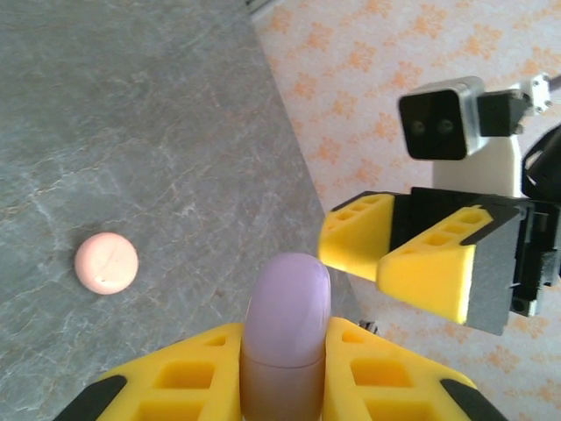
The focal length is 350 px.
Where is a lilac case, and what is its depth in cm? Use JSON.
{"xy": [287, 324], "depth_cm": 7.5}
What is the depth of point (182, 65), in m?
0.448
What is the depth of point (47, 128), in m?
0.280
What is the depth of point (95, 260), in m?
0.262
